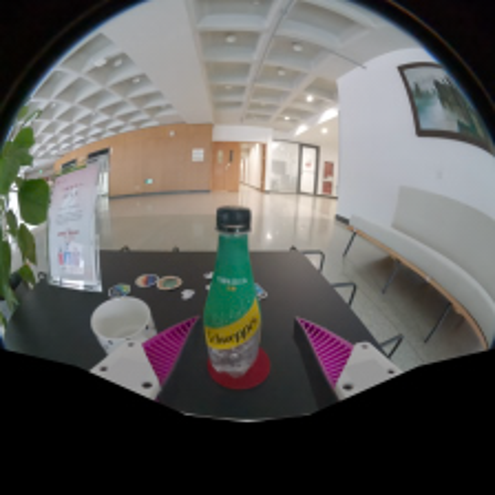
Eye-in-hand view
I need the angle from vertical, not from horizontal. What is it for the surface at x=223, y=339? 1°.
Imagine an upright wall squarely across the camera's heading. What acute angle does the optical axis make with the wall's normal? 20°.
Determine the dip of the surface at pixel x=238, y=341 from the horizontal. 89°.
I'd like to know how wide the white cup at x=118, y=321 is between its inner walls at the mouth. 8.1 centimeters.
